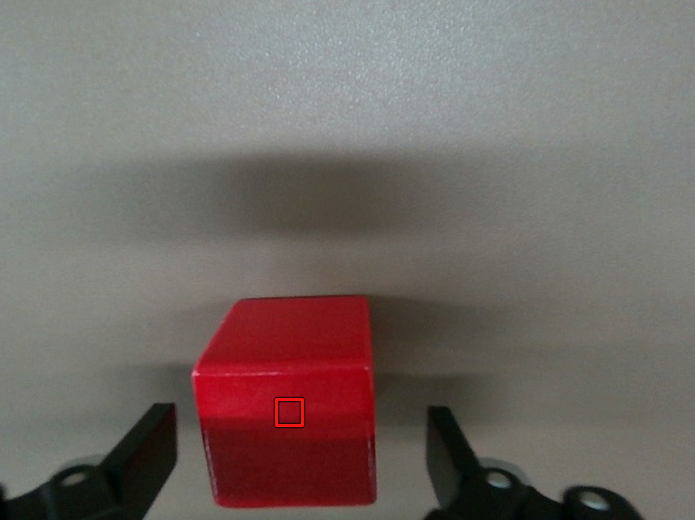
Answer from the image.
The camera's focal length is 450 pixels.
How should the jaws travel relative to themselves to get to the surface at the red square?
0 cm to the left, 2 cm up and 4 cm back
